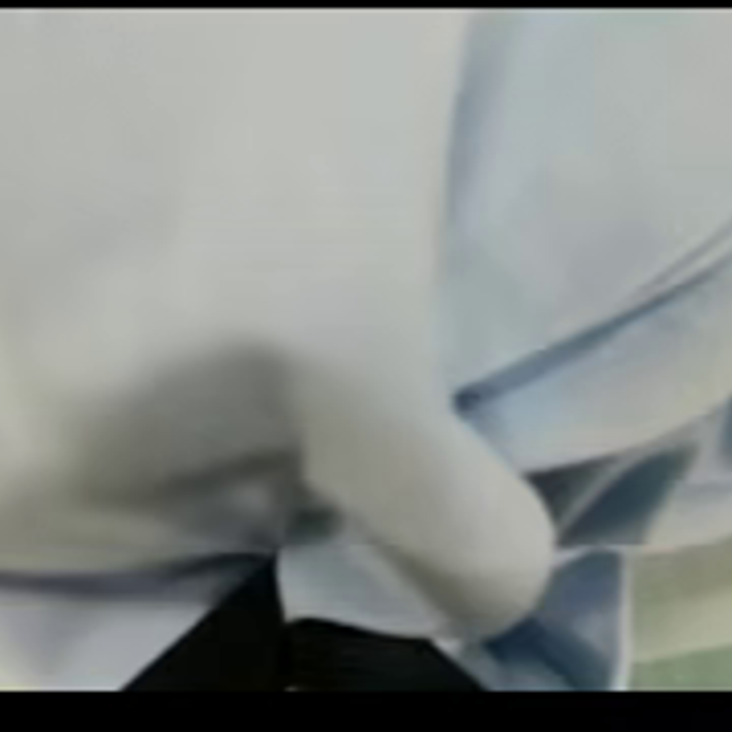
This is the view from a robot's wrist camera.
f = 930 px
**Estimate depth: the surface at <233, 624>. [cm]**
15.2 cm

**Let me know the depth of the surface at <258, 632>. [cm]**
14.9 cm

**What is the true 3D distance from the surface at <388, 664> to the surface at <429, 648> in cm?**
1.0 cm

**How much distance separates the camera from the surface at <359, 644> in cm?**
14.5 cm

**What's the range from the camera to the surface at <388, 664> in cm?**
13.7 cm

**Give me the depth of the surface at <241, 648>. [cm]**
14.2 cm

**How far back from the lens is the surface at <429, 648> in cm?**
14.5 cm

